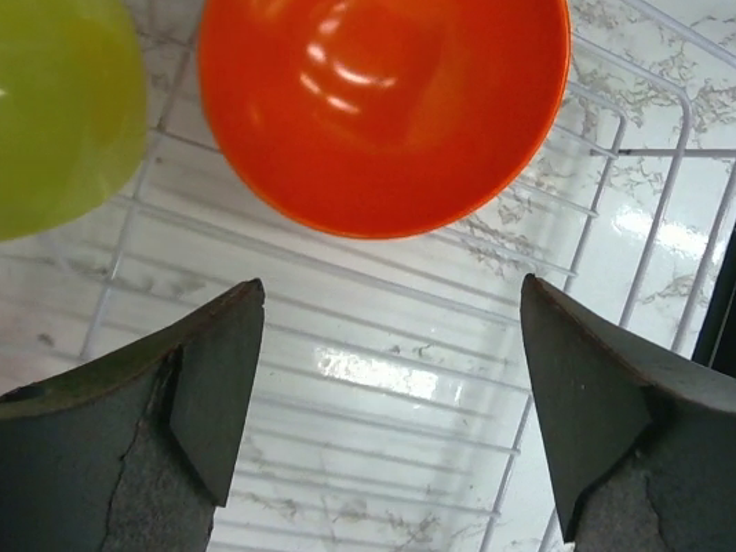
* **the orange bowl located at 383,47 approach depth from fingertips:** 3.6 in
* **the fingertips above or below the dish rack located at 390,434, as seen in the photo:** above
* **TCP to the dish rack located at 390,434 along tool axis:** 0.2 in
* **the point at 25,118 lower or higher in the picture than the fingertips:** higher
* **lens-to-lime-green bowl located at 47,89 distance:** 4.8 in
